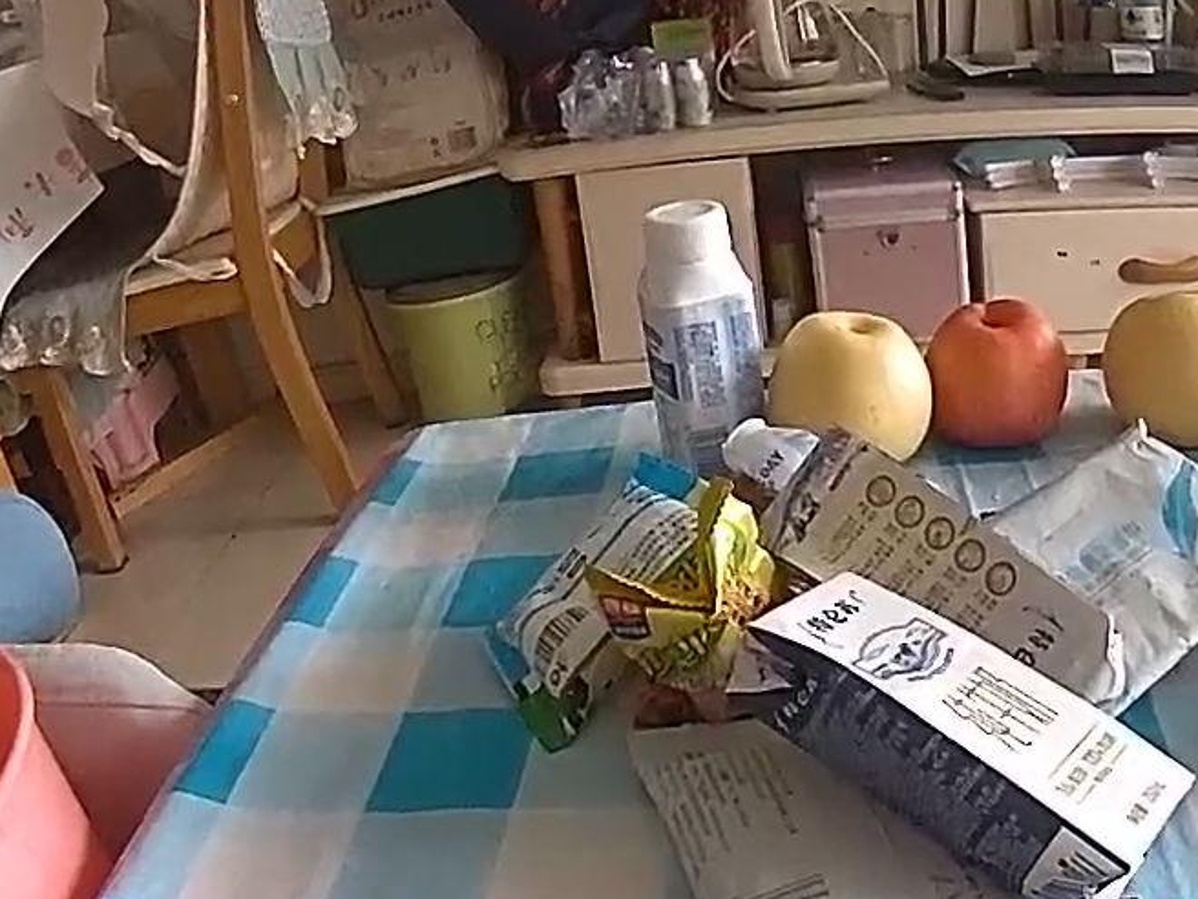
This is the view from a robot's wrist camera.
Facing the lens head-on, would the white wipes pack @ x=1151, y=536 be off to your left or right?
left
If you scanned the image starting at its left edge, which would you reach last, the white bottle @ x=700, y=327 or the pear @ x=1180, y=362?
the pear
